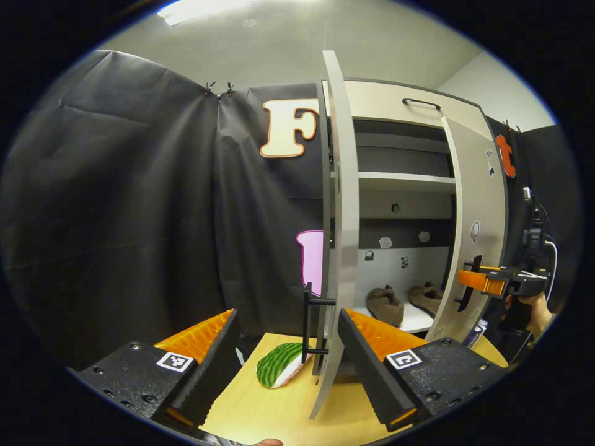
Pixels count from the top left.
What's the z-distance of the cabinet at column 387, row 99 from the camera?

35.1 cm

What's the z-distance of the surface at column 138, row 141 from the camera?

35.7 cm

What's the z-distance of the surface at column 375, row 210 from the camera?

66.0 cm

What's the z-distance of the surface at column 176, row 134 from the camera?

49.4 cm

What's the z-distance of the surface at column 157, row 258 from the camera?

46.6 cm

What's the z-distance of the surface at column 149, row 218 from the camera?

43.9 cm

